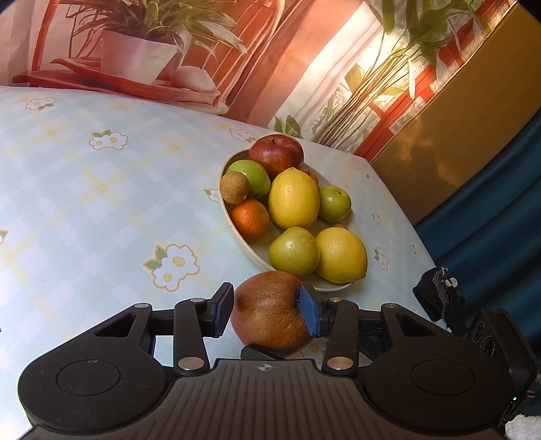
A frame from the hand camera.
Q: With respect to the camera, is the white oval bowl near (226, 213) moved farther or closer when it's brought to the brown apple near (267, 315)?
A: Closer
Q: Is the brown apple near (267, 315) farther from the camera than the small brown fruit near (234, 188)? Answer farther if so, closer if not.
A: Closer
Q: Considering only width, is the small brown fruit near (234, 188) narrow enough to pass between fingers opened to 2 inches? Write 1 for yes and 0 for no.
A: 1
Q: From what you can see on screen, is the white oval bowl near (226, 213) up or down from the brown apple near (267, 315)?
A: Up
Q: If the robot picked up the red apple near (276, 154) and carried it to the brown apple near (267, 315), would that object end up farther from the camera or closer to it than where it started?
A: Closer
